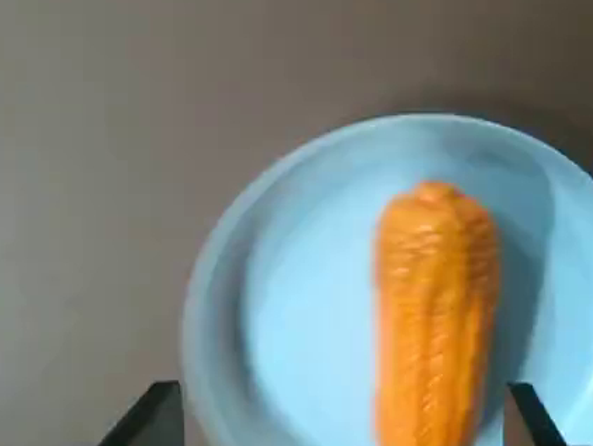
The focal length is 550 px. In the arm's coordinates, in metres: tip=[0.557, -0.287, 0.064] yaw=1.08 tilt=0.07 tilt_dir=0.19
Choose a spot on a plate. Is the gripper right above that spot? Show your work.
Plate: pixel (586, 293)
Going straight down, the gripper lands at: (348, 305)
Offset right in the picture ≈ 0.095 m
Offset up in the picture ≈ 0.004 m
Picture right, in the arm's axes = (cos(yaw), sin(yaw)) = (cos(1.08), sin(1.08)) = (0.471, 0.882)
Picture up, in the arm's axes = (-sin(yaw), cos(yaw)) = (-0.882, 0.471)
Move = offset right · picture right + offset up · picture up = 0.095 · (0.471, 0.882) + 0.004 · (-0.882, 0.471) = (0.041, 0.086) m
New position = tip + move = (0.557, -0.287) + (0.041, 0.086) = (0.598, -0.201) m
Length of the move = √(0.041² + 0.086²) = 0.095 m
Lined up (within 0.02 m)? 0.095 ≥ 0.02, so no
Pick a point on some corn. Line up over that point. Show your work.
Corn: pixel (434, 335)
Going straight down, the gripper lands at: (348, 305)
Offset right in the picture ≈ 0.028 m
Offset up in the picture ≈ 0.005 m (as if seen from straight overhead; perspective puts the point's pixel below the landing spot)
Picture right, in the arm's axes = (cos(yaw), sin(yaw)) = (cos(1.08), sin(1.08)) = (0.471, 0.882)
Picture up, in the arm's axes = (-sin(yaw), cos(yaw)) = (-0.882, 0.471)
Move = offset right · picture right + offset up · picture up = 0.028 · (0.471, 0.882) + 0.005 · (-0.882, 0.471) = (0.009, 0.027) m
New position = tip + move = (0.557, -0.287) + (0.009, 0.027) = (0.566, -0.260) m
Length of the move = √(0.009² + 0.027²) = 0.028 m
Already lined up (within 0.02 m)? 0.028 ≥ 0.02, so no
